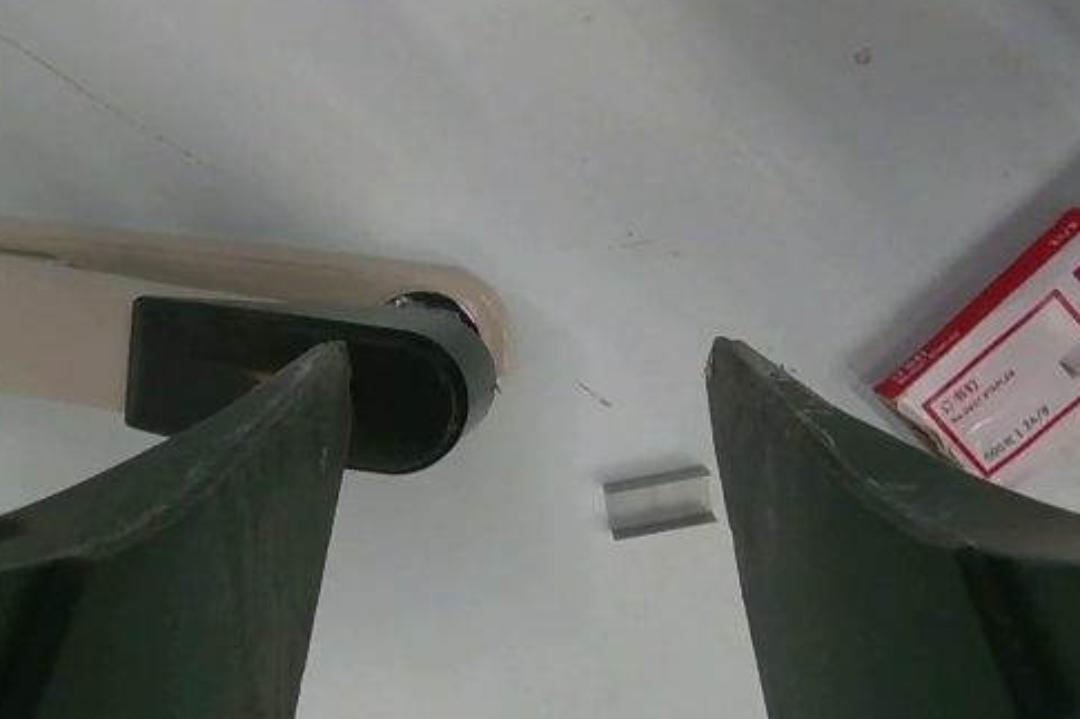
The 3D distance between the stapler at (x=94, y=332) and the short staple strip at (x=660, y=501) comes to 14 cm.
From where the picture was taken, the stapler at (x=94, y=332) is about 16 cm away.
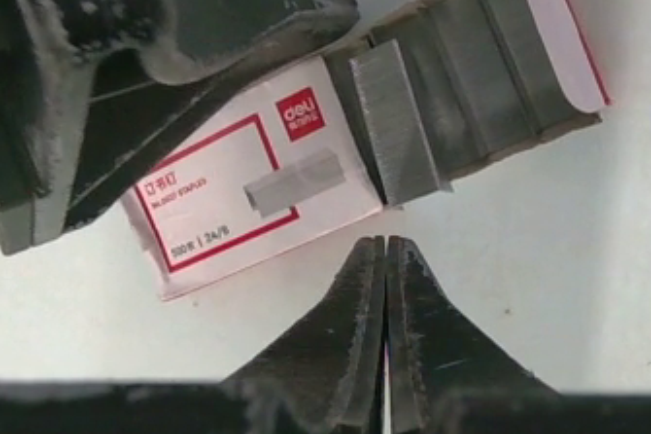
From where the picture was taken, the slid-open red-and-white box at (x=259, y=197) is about 18 cm away.
